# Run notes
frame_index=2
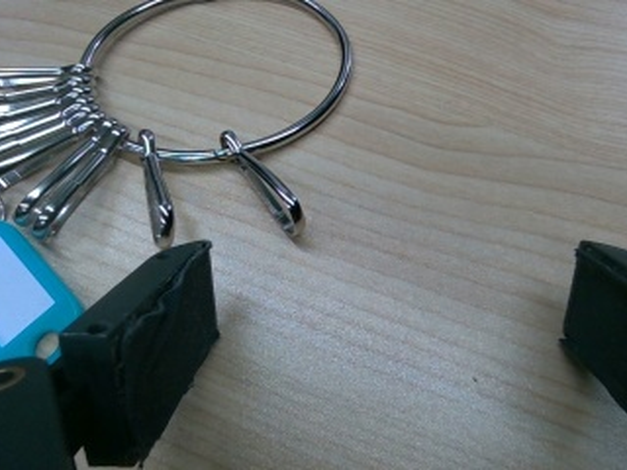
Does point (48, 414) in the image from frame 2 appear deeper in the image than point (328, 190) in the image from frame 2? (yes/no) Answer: no
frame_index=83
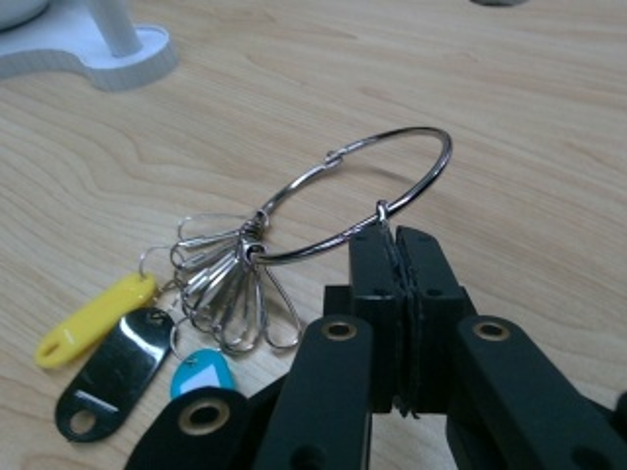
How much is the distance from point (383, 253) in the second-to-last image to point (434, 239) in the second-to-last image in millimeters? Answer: ~14 millimeters
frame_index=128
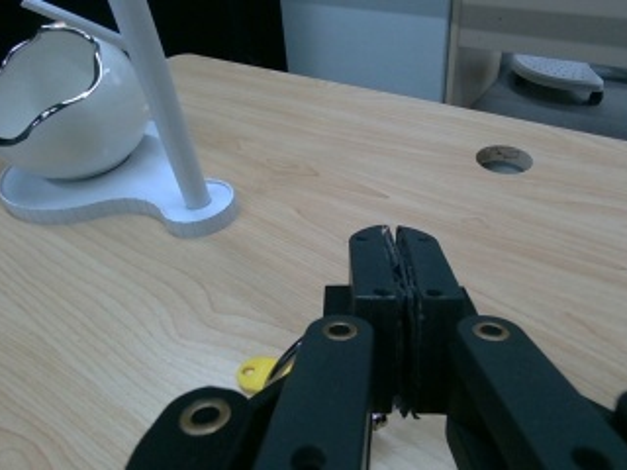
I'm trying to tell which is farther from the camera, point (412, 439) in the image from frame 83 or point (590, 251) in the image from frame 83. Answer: point (590, 251) in the image from frame 83
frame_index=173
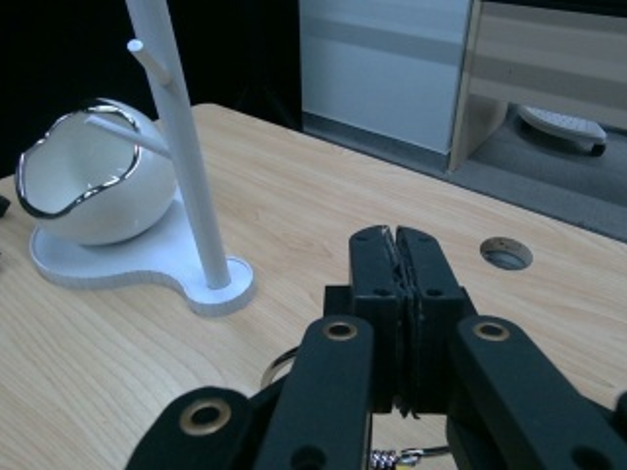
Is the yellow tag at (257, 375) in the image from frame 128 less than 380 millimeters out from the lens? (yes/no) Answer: yes
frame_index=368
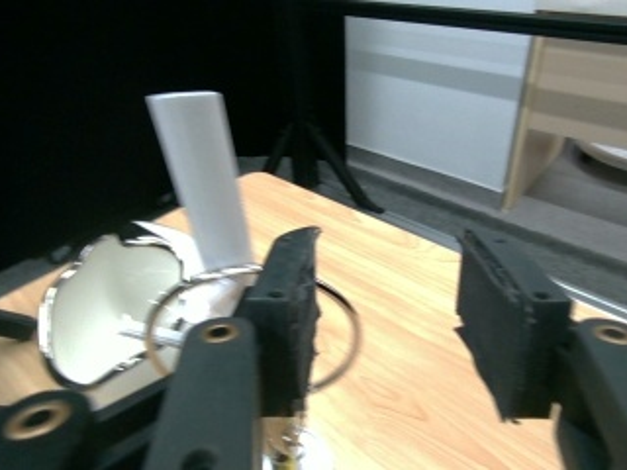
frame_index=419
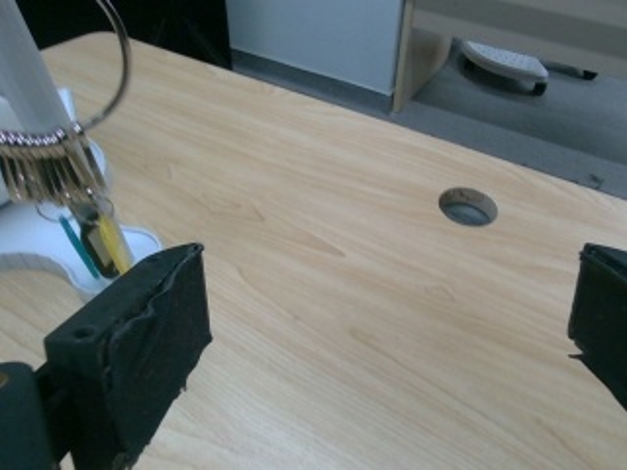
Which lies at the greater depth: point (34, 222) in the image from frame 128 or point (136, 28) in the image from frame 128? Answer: point (34, 222) in the image from frame 128
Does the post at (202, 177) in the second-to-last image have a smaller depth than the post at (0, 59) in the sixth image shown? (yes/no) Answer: yes
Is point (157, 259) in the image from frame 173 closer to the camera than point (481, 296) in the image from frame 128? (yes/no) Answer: no
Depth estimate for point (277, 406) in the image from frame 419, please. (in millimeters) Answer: ~236 millimeters
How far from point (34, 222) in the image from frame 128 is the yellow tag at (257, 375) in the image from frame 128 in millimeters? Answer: ~263 millimeters
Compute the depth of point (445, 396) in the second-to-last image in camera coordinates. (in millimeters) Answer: ~322 millimeters
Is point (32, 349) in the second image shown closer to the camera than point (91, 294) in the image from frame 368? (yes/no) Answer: yes
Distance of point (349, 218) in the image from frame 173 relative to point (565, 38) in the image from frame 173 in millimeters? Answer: ~1188 millimeters
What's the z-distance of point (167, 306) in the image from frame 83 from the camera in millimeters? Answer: ~171 millimeters
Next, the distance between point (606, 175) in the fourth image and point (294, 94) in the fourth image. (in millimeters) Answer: ~1321 millimeters
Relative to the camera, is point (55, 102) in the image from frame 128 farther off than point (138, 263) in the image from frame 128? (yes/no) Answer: yes
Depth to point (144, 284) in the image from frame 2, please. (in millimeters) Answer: ~72 millimeters
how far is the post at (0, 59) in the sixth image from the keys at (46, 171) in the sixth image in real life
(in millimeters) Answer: ~51 millimeters
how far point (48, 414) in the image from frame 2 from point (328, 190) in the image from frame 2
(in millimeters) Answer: ~84 millimeters
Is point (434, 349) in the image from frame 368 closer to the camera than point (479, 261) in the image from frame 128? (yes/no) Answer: no
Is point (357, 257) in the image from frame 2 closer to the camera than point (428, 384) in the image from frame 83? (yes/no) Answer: no
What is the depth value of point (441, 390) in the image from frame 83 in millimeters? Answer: ~79 millimeters
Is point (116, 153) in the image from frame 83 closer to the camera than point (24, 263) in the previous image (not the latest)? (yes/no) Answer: yes
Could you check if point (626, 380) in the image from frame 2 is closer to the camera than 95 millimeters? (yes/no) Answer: yes
